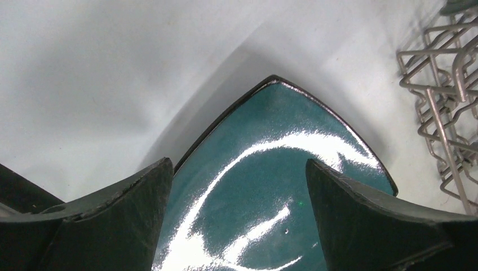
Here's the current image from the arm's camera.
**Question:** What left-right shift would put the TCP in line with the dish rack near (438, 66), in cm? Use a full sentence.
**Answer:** The arm's lateral step to align the jaws with the dish rack near (438, 66) is 18.2 centimeters to the right.

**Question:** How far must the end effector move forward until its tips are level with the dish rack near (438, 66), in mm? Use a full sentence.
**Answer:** For the fingertips to be even with the dish rack near (438, 66), the arm must advance 105 millimeters.

